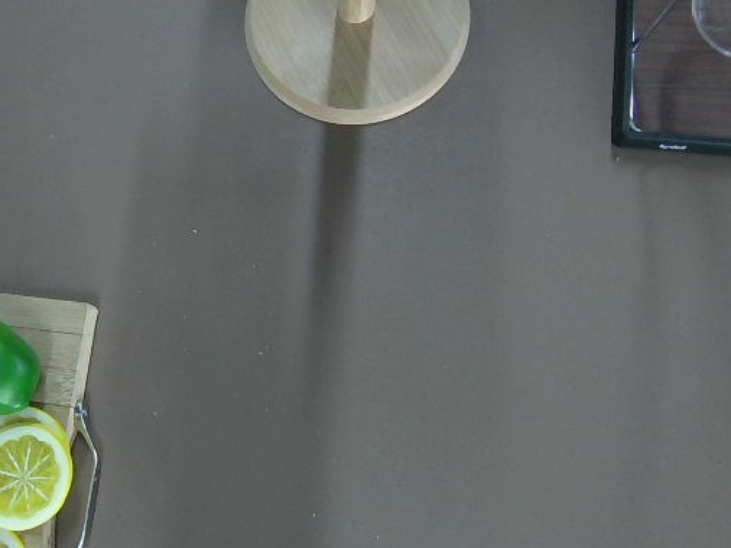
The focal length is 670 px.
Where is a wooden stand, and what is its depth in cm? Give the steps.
Location: (357, 32)
Edges: (246, 36), (467, 36)
Size in the image = 467 − 246 = 221 px
Real size ≈ 14.7 cm
Depth = focal length × real size ÷ size in the image = 670 × 14.7 ÷ 221 = 44.6 cm
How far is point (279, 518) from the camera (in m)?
0.402
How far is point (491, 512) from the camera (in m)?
0.393
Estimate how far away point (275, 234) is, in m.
0.436
